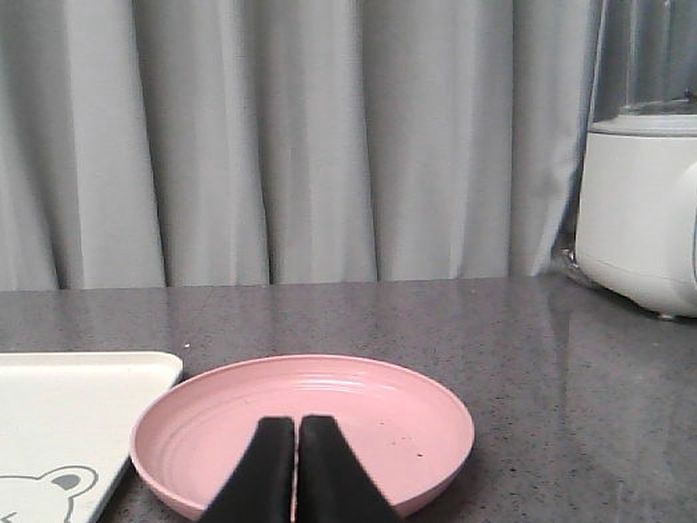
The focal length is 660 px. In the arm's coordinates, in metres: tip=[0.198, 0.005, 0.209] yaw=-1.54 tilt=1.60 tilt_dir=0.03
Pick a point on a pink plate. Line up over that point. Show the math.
Pink plate: pixel (407, 426)
Going straight down, the gripper lands: below the picture
Gap right in the picture: about 0.065 m
Gap up in the picture: about 0.270 m
Picture right, in the arm's axes = (cos(yaw), sin(yaw)) = (cos(-1.54), sin(-1.54)) = (0.031, -1.000)
Picture up, in the arm's axes = (-sin(yaw), cos(yaw)) = (1.000, 0.031)
Move = gap right * picture right + gap up * picture up = 0.065 * (0.031, -1.000) + 0.270 * (1.000, 0.031) = (0.272, -0.057) m
Target = tip + move = (0.198, 0.005) + (0.272, -0.057) = (0.470, -0.052) m
Length of the move = sqrt(0.272^2 + (-0.057)^2) = 0.278 m
Lined up before the move (within 0.02 m)? 0.278 >= 0.02, so no
